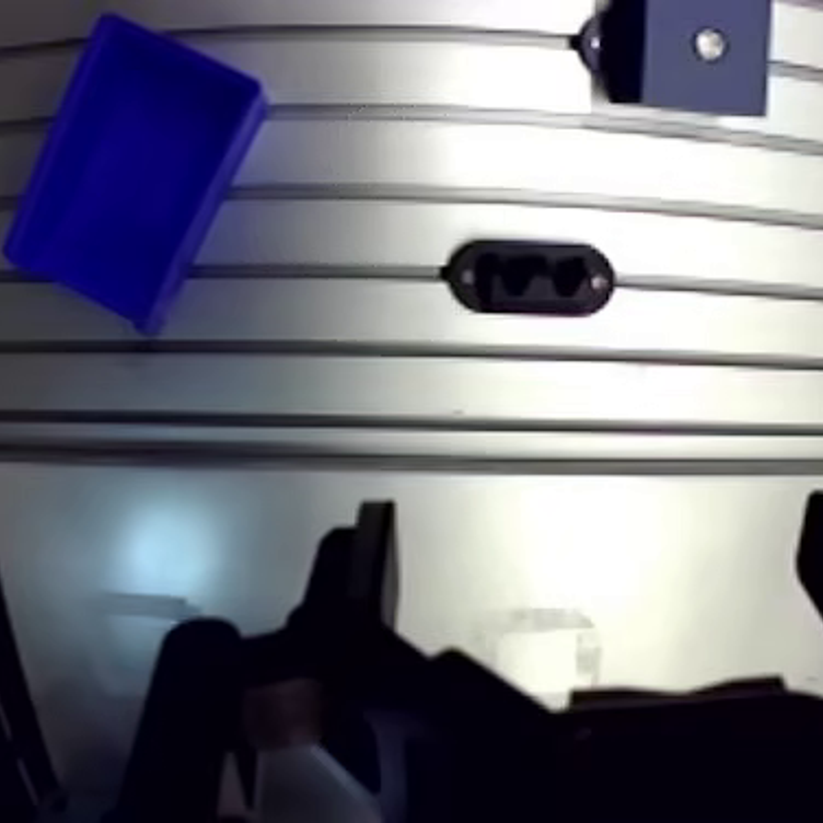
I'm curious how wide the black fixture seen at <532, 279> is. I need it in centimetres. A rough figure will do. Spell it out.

five centimetres

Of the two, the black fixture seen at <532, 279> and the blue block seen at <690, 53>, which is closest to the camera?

the blue block

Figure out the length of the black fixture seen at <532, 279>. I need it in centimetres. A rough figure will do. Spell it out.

eleven centimetres

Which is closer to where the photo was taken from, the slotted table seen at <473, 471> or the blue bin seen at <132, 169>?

the blue bin

